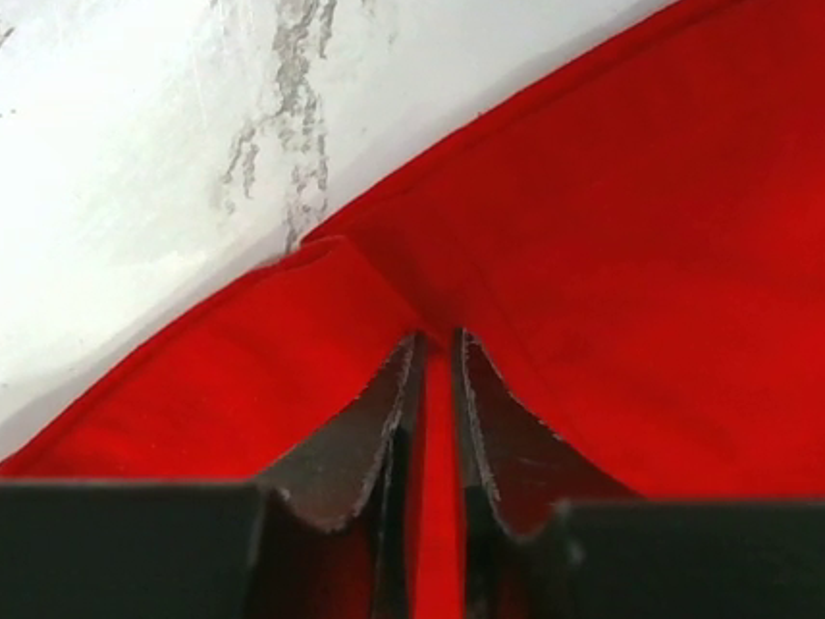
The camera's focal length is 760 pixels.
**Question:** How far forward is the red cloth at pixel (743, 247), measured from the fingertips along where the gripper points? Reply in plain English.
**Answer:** Around 0.028 m to go.

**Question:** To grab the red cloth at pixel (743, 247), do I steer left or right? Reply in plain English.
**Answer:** I'm going with right.

